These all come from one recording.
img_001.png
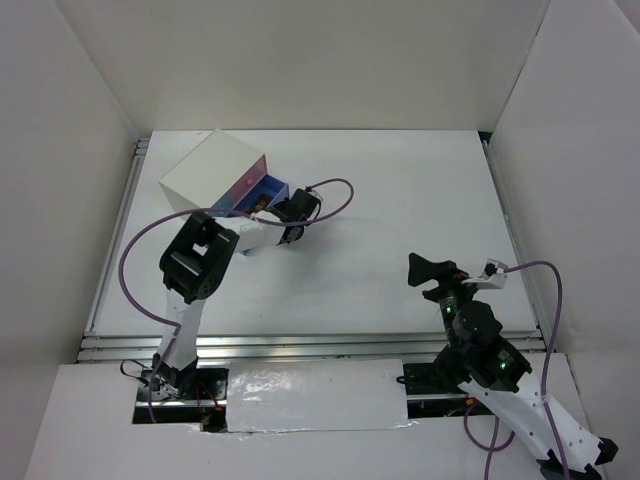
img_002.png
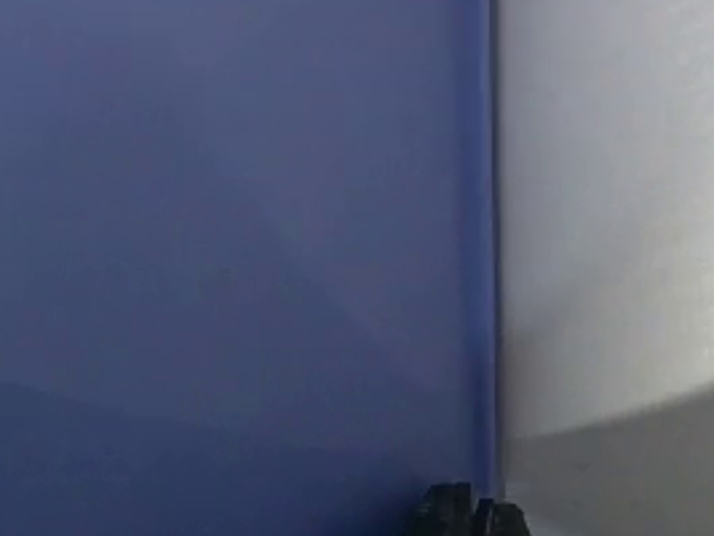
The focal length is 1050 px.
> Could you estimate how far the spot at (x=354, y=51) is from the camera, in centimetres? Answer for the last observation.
Relative to the camera, the spot at (x=354, y=51) sits at a depth of 13.1 centimeters.
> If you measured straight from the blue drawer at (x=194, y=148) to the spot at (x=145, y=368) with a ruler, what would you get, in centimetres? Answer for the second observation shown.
A straight line from the blue drawer at (x=194, y=148) to the spot at (x=145, y=368) would be 2.5 centimeters long.
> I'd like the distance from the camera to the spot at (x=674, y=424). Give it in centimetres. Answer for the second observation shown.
The camera depth at the spot at (x=674, y=424) is 13.4 centimeters.
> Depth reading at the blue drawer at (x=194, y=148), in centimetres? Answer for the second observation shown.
The camera depth at the blue drawer at (x=194, y=148) is 12.1 centimeters.
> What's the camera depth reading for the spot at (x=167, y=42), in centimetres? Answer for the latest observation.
The camera's distance to the spot at (x=167, y=42) comes out to 11.7 centimeters.
